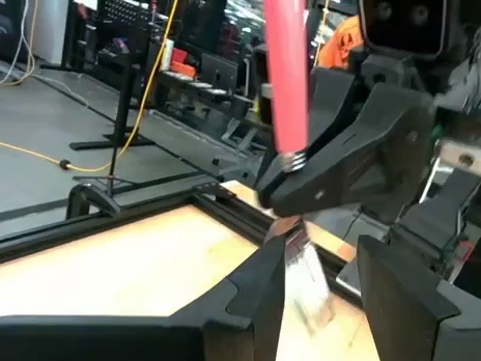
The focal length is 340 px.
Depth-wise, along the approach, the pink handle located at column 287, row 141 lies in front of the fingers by 0.028 m.
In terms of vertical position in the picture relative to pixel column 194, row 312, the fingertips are further up.
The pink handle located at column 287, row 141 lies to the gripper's left.
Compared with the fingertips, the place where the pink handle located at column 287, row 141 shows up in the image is higher.
